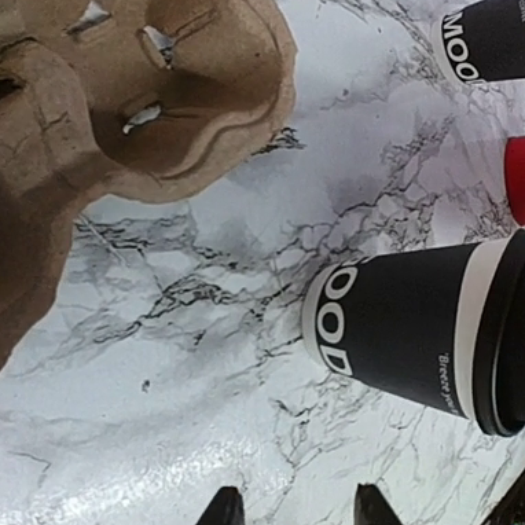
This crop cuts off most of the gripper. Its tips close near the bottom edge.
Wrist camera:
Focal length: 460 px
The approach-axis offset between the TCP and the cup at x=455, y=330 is 8 centimeters.
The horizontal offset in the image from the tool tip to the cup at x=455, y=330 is 6 centimeters to the right.
